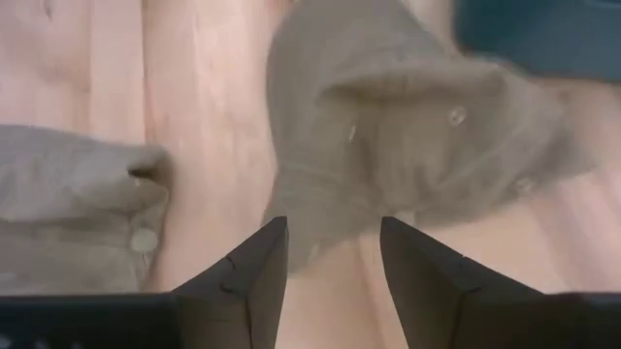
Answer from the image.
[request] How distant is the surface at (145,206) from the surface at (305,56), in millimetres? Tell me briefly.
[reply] The distance of the surface at (305,56) from the surface at (145,206) is about 139 mm.
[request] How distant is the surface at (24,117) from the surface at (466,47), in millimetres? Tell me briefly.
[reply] The distance of the surface at (466,47) from the surface at (24,117) is about 357 mm.
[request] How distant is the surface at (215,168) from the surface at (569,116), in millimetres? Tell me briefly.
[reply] The distance of the surface at (569,116) from the surface at (215,168) is about 256 mm.
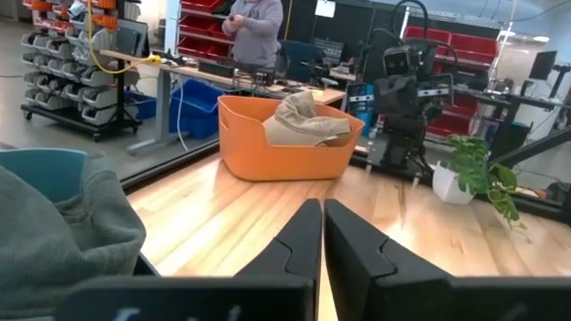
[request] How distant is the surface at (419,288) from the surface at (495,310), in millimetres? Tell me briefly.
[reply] The distance of the surface at (495,310) from the surface at (419,288) is about 10 mm.
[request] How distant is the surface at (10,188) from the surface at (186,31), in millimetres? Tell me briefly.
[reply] The distance of the surface at (186,31) from the surface at (10,188) is about 3985 mm.
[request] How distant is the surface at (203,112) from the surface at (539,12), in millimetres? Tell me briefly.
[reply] The distance of the surface at (539,12) from the surface at (203,112) is about 4122 mm.
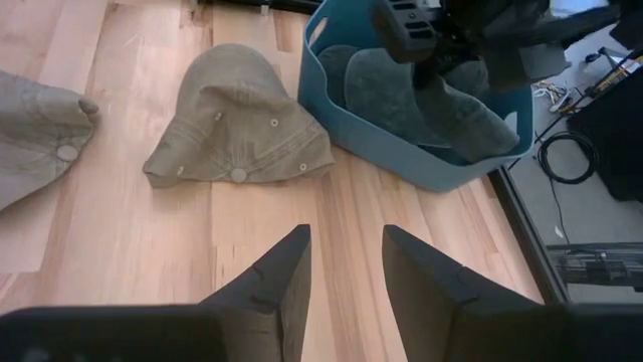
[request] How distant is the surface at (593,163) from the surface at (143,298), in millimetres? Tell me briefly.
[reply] The distance of the surface at (143,298) from the surface at (593,163) is about 2384 mm.
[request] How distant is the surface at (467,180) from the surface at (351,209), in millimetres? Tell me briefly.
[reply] The distance of the surface at (351,209) from the surface at (467,180) is about 140 mm.
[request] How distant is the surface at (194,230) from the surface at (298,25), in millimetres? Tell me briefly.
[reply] The distance of the surface at (298,25) from the surface at (194,230) is about 380 mm.
